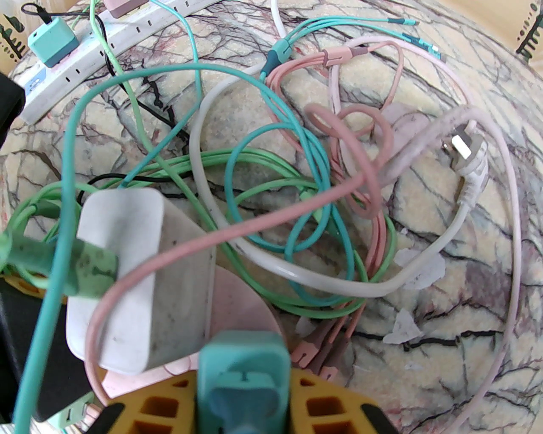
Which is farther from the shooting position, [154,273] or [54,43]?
[54,43]

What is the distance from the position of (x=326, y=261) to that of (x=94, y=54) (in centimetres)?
26.5

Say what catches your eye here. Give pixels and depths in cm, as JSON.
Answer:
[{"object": "white adapter", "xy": [133, 322], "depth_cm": 6.5}, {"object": "teal plug", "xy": [243, 365], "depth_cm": 6.6}, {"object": "pink socket", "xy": [241, 305], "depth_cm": 11.1}]

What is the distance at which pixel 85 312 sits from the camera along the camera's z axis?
0.07 metres

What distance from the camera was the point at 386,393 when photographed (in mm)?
121

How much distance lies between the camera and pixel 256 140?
6.84 inches

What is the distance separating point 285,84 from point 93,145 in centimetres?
15.3

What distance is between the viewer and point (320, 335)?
0.437 feet

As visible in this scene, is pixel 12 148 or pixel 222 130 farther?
pixel 12 148

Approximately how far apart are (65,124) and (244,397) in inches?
10.21

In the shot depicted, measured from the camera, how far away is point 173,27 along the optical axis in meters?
0.23

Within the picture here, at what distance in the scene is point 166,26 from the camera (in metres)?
0.23

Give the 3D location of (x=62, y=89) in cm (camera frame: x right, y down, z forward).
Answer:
(-18.0, -12.9, 21.3)

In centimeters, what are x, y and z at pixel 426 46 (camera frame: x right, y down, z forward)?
(16.4, -15.6, 17.4)

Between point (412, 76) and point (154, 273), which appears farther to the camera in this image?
point (412, 76)

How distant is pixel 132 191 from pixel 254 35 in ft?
0.66

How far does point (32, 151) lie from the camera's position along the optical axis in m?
0.21

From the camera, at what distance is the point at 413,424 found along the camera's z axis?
4.33 inches
